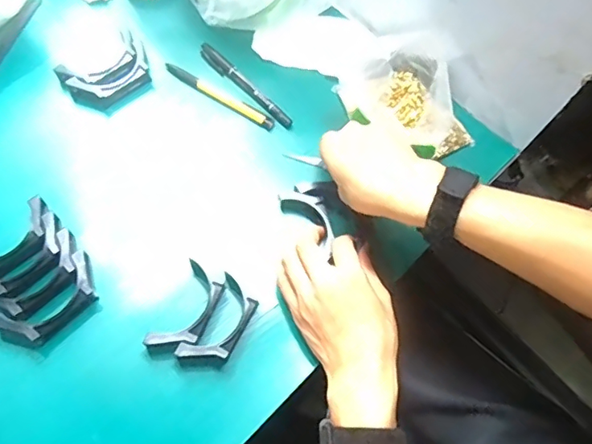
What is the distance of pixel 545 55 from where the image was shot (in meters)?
0.459

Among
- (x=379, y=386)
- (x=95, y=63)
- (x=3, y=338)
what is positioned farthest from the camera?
(x=95, y=63)

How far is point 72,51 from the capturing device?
581mm

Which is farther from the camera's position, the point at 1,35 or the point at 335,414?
the point at 1,35

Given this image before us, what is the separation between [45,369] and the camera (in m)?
0.444

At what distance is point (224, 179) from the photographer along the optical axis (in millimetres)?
548

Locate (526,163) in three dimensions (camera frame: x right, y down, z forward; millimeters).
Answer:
(504, -128, 1147)

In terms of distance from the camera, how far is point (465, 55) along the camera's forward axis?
531mm

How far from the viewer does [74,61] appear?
1.897 feet

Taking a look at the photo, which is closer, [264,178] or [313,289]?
[313,289]

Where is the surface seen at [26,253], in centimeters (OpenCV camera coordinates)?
(-23.8, 2.8, 46.0)

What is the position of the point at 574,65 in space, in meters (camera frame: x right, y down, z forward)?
(0.237, -0.133, 0.446)

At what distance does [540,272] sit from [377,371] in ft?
0.464

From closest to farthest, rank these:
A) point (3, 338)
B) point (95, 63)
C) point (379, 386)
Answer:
1. point (379, 386)
2. point (3, 338)
3. point (95, 63)

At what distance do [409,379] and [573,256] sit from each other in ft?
0.733

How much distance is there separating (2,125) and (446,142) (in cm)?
46.4

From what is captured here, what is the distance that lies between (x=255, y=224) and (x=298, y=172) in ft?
0.231

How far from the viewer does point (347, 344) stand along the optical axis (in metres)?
0.412

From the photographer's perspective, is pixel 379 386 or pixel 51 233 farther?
pixel 51 233

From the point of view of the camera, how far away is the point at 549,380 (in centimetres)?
105.7

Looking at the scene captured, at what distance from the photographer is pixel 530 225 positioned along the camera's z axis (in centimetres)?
36.4

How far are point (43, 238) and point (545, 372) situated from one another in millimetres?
978

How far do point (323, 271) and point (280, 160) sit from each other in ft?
0.505
